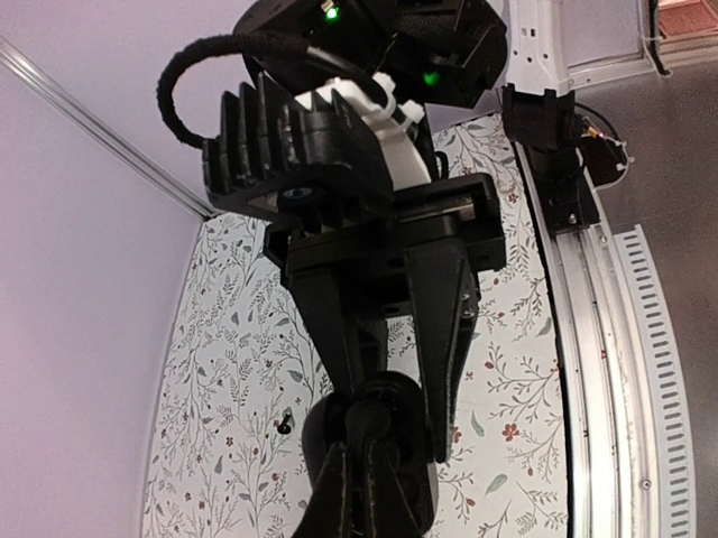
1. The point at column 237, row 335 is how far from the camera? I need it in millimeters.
629
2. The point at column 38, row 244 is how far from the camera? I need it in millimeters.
533
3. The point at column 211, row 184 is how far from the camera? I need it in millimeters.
75
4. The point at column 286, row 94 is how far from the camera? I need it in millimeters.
75
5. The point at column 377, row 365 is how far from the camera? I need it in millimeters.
171
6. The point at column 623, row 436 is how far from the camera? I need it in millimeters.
287
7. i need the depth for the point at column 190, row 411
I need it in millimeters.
604
